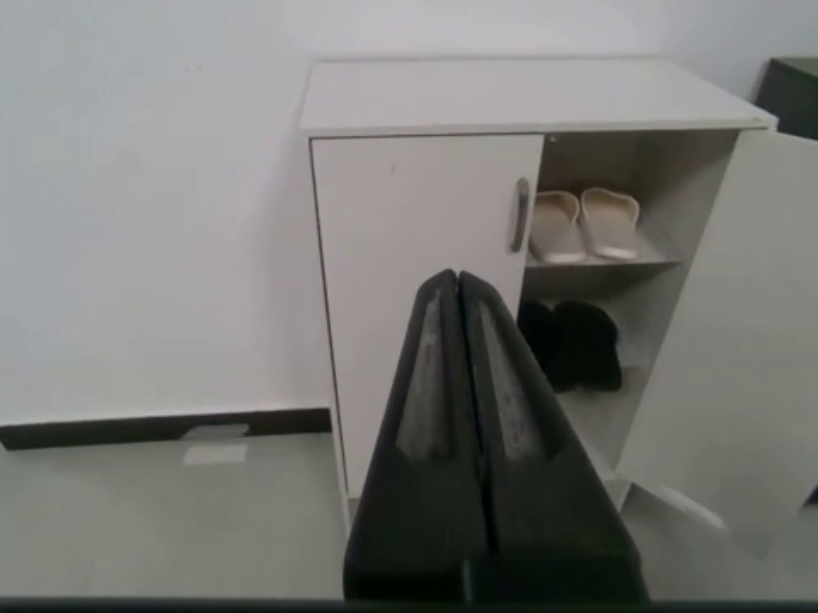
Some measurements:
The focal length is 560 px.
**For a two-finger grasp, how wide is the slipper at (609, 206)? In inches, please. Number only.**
3.3

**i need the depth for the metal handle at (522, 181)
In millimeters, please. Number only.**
635

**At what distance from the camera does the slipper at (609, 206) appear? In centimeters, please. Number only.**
82.3

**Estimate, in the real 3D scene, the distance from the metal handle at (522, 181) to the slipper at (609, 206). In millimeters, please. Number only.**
251

